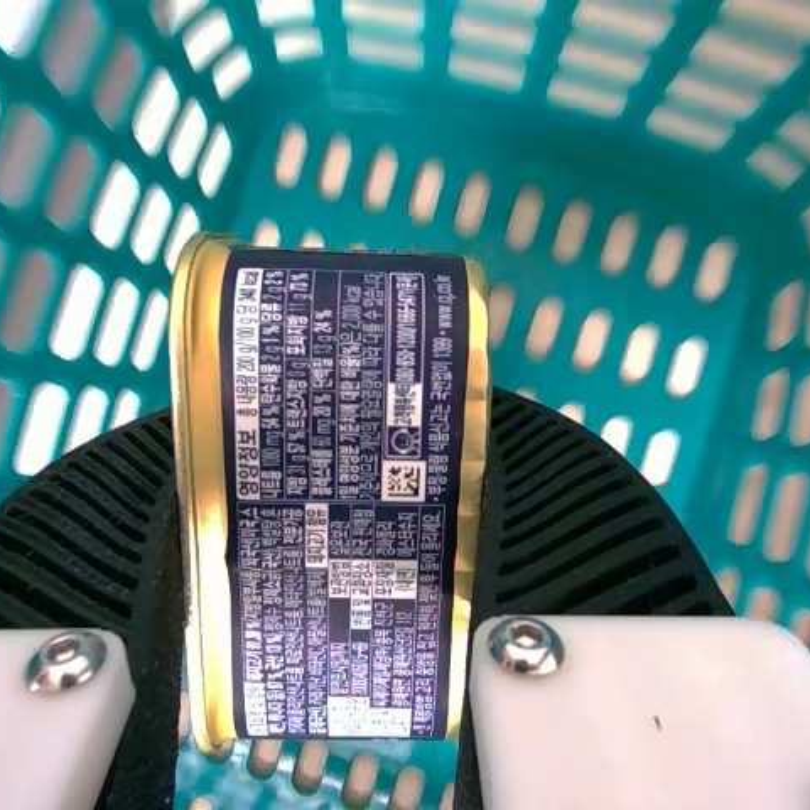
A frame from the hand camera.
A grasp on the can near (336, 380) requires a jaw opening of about 4.7 centimeters.
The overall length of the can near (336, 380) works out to 8.2 centimeters.
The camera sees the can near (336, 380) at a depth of 10.0 centimeters.
